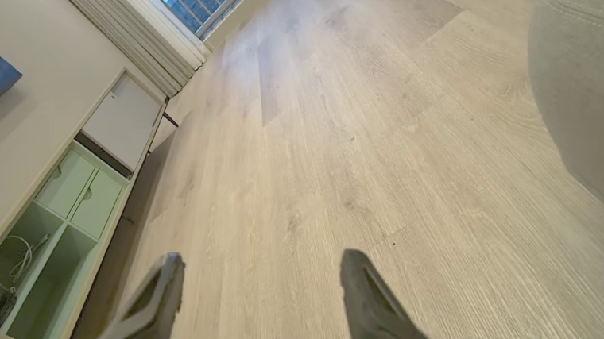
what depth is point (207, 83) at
about 115.8 in
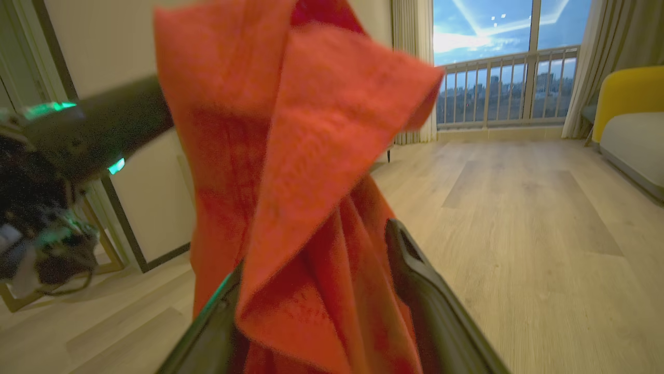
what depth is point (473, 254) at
about 41.7 in
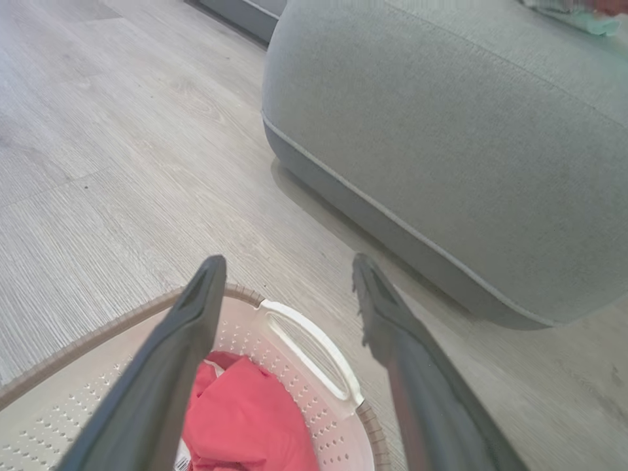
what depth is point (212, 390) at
about 11.6 in
